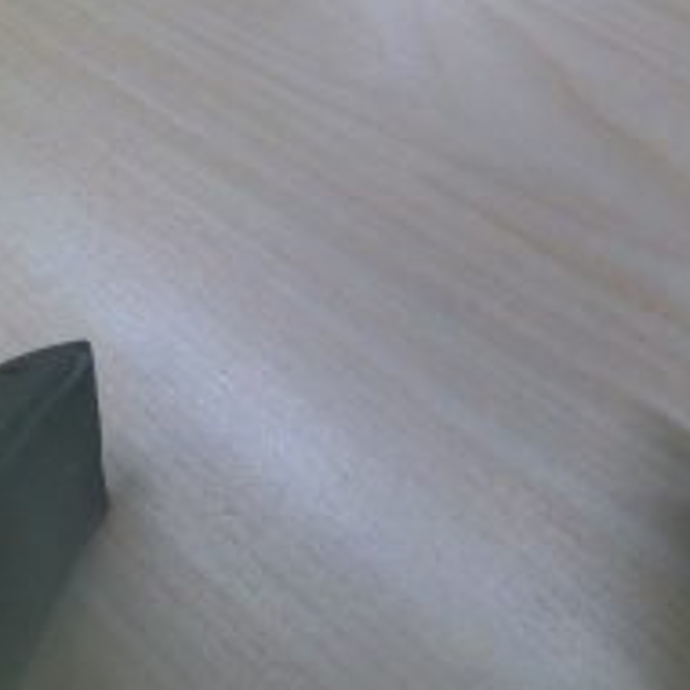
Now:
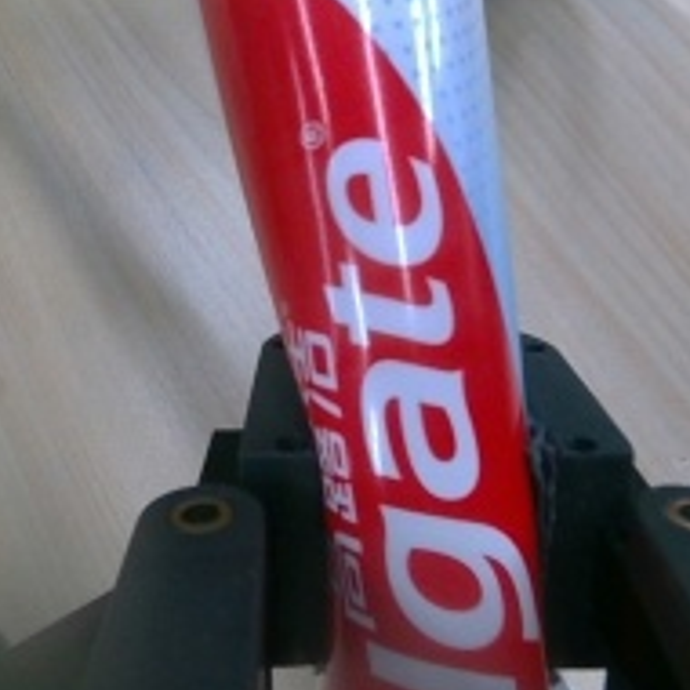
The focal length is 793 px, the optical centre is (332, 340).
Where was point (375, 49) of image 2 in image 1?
out of view
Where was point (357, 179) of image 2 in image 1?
moved
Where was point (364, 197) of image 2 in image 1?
out of view
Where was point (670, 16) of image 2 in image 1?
out of view
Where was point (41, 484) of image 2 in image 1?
out of view
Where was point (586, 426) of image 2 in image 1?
on the gripper
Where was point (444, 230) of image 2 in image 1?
moved
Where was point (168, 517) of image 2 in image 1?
on the gripper
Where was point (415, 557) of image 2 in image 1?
out of view
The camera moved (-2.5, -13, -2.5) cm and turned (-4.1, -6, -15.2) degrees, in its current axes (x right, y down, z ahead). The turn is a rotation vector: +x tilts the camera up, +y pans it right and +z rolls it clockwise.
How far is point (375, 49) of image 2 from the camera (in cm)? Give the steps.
In image 1: out of view, so can't triangulate
Estimated depth ≈ 6.9 cm
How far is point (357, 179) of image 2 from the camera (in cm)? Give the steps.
In image 1: it moved, so can't triangulate
Estimated depth ≈ 7.2 cm
